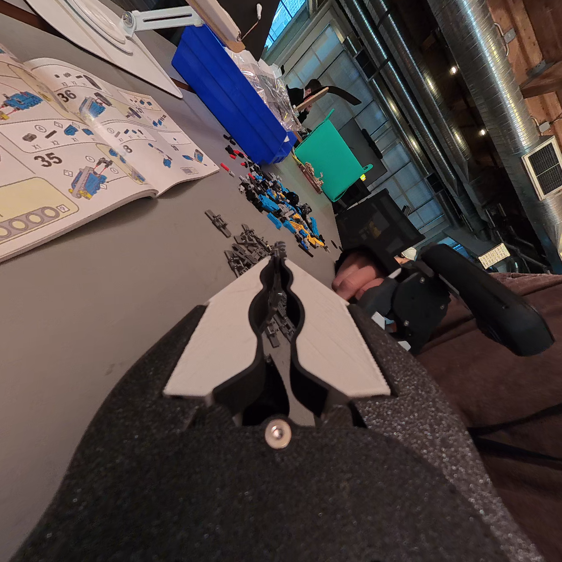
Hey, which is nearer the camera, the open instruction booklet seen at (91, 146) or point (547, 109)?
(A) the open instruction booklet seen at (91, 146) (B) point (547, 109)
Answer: A
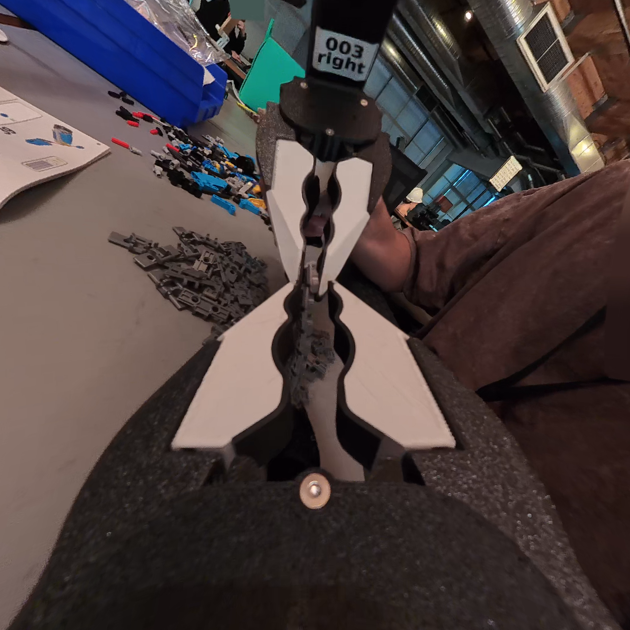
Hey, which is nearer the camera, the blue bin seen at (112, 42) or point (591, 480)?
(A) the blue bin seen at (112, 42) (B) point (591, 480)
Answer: B
